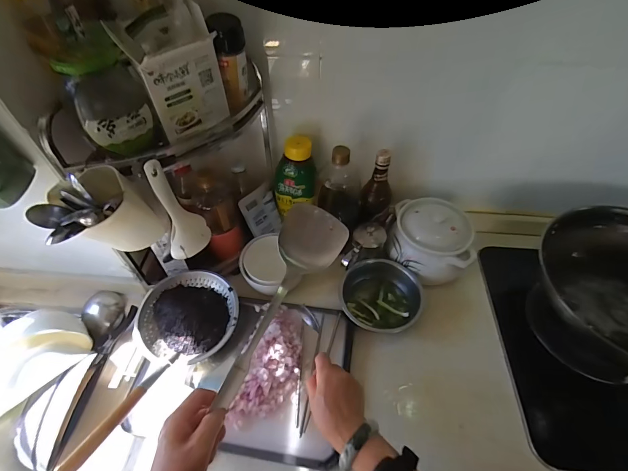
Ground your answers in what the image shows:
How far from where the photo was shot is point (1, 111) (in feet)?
1.36

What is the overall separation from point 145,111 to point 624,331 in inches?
33.60

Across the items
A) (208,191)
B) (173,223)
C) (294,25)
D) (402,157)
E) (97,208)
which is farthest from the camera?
(294,25)

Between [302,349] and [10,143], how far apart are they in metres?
0.53

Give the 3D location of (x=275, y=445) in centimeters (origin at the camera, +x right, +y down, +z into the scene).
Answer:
(-6.1, 33.2, 51.5)

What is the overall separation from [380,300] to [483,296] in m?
0.22

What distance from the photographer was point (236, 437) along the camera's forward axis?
51.9cm

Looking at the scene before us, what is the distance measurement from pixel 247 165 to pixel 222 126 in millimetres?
157

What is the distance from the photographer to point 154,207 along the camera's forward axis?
0.51 meters

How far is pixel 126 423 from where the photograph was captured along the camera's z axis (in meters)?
0.53

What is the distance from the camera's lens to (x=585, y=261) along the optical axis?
0.64 m

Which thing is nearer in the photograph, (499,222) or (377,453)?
(377,453)

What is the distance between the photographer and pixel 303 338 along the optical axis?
62.2 cm

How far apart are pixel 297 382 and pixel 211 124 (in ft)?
1.48

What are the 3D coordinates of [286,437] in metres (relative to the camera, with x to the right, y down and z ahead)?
(-0.044, 0.323, 0.520)

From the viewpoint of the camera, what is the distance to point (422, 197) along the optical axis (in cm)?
73.8

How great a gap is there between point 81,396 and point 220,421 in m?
0.35

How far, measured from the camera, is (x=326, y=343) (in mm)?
614

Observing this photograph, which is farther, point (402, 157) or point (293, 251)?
point (402, 157)

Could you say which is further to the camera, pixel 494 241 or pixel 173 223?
pixel 494 241

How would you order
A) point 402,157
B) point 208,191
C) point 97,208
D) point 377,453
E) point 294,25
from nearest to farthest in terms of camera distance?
1. point 377,453
2. point 97,208
3. point 208,191
4. point 402,157
5. point 294,25

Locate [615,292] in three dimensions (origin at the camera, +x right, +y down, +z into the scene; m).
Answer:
(0.561, 0.106, 0.618)

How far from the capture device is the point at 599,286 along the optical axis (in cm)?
62.7
